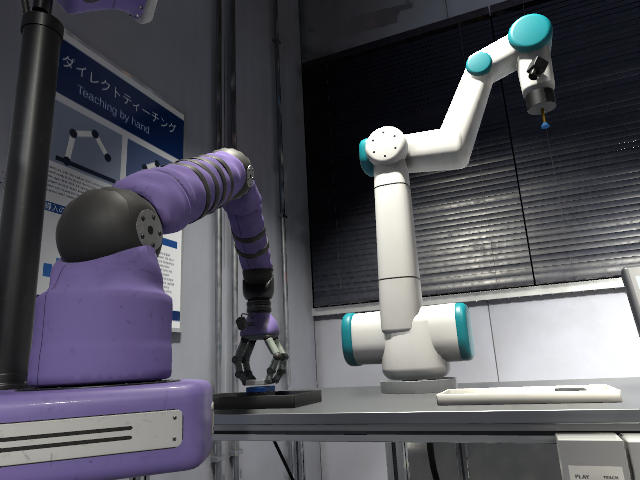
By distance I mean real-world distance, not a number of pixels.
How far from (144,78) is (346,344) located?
3.927ft

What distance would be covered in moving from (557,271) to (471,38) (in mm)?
1418

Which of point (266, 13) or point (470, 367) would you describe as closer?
point (470, 367)

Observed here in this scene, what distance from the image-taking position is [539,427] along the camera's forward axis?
0.72 m

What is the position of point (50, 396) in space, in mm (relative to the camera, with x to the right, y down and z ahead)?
(-235, 136, 418)

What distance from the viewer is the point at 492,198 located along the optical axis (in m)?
2.52

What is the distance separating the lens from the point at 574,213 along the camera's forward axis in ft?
7.75

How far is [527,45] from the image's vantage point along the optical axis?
1288 millimetres

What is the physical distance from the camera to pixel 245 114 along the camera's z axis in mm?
2403

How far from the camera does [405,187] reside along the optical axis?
1.33 metres

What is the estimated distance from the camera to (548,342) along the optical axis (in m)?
2.33

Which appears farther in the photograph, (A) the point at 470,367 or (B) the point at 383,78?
(B) the point at 383,78

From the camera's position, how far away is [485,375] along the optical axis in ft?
7.88

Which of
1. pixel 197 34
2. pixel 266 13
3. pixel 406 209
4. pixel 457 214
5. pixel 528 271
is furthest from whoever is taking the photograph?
pixel 266 13

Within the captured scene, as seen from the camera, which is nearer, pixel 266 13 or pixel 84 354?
pixel 84 354

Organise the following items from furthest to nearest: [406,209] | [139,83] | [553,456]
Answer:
[139,83], [553,456], [406,209]

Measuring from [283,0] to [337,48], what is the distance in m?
0.46

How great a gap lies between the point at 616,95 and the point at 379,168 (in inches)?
68.89

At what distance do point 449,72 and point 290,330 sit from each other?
172.2 cm

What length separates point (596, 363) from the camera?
87.79 inches

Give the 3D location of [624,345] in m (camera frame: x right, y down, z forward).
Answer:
(1.400, 0.485, 2.202)

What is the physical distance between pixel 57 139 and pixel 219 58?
41.71 inches

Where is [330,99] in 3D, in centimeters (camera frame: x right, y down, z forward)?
(6.7, -89.3, 304.3)
